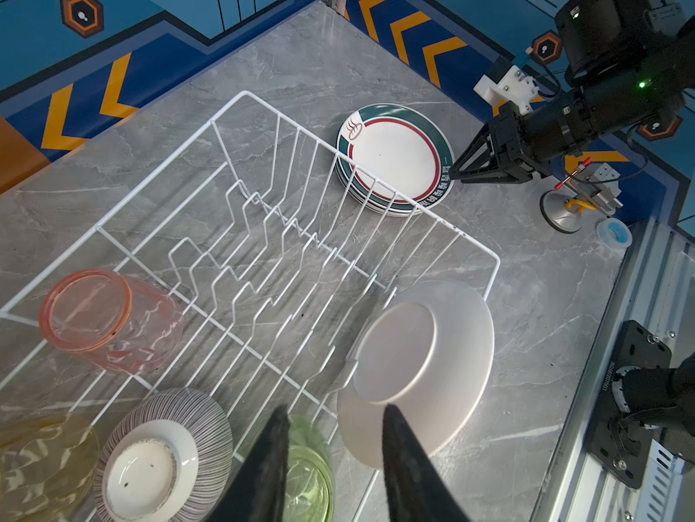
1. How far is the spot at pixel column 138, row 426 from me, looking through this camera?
9.4 inches
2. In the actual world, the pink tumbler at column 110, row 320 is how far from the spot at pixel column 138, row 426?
3.5 inches
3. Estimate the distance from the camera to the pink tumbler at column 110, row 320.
8.7 inches
